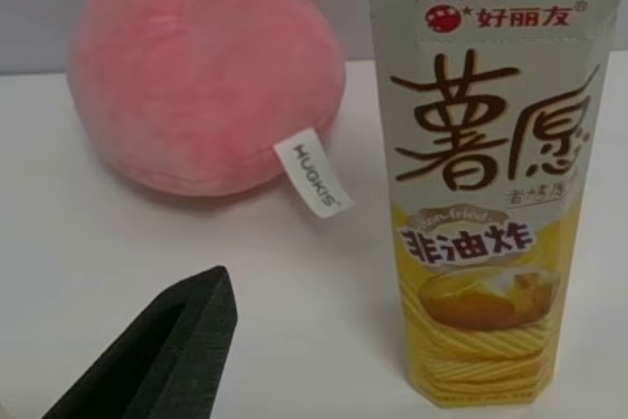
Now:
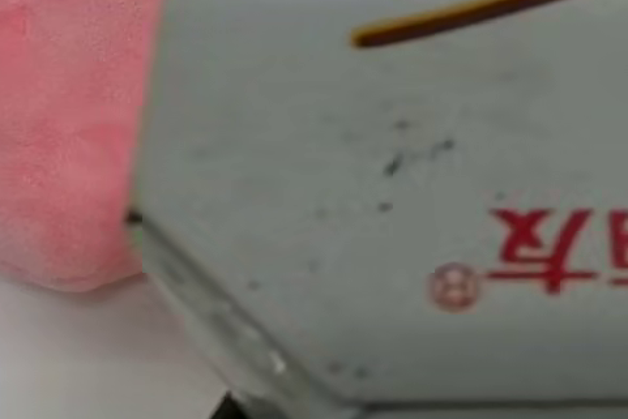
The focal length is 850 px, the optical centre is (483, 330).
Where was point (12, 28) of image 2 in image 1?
[172, 40]
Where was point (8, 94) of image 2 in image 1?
[171, 76]
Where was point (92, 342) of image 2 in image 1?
[211, 240]
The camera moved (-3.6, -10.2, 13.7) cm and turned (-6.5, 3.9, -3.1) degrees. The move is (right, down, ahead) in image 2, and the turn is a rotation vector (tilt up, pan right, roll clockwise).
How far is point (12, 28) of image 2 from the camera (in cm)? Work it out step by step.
In image 1: (172, 40)
Lens distortion: small
With the camera's turn undone = (172, 40) rotated by (6.5, -3.9, 3.1) degrees = (108, -102)
Shift in y = -102 − 28 = -130 px
Pixels from centre = -102 − 330 = -432 px
Depth = (focal length × move down − pixels from centre × move ahead) ÷ shift = (850 × (-10.2) − (-432) × 13.7) ÷ (-130) = (-8670 − (-5918.4)) ÷ (-130) = -2751.6 ÷ (-130) = 21.2 cm
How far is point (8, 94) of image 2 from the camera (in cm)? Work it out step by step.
In image 1: (171, 76)
Lens distortion: small
With the camera's turn undone = (171, 76) rotated by (6.5, -3.9, 3.1) degrees = (106, -62)
Shift in y = -62 − 94 = -156 px
Pixels from centre = -62 − 330 = -392 px
Depth = (focal length × move down − pixels from centre × move ahead) ÷ shift = (850 × (-10.2) − (-392) × 13.7) ÷ (-156) = (-8670 − (-5370.4)) ÷ (-156) = -3299.6 ÷ (-156) = 21.2 cm
